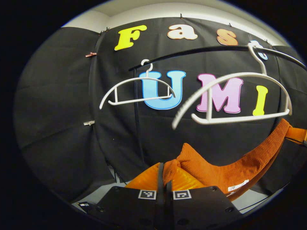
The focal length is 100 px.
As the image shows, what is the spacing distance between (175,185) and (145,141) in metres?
0.743

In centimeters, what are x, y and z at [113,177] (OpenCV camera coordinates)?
(-57.8, 96.5, 106.9)

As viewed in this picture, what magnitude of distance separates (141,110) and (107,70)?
20.16 inches

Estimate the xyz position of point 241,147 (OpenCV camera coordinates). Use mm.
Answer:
(731, 316, 576)

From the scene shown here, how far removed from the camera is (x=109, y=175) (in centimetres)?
102.8

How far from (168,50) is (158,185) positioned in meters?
0.841

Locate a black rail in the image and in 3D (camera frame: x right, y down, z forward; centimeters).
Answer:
(205, 50), at (12.9, -19.5, 18.8)

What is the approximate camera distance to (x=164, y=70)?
2.202 ft

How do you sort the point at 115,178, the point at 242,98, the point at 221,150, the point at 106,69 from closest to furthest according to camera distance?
the point at 242,98 → the point at 221,150 → the point at 106,69 → the point at 115,178

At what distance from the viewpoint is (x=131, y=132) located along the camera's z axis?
859mm

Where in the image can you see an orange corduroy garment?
(235, 166)

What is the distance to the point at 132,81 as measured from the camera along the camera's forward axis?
745mm

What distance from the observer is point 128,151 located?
0.933m

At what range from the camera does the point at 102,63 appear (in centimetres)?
74.5

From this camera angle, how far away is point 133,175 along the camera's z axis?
3.420 feet

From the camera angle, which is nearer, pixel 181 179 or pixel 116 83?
pixel 181 179

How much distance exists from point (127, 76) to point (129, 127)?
0.467 meters

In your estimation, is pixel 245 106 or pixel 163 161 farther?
pixel 163 161

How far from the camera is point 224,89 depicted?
1.842ft
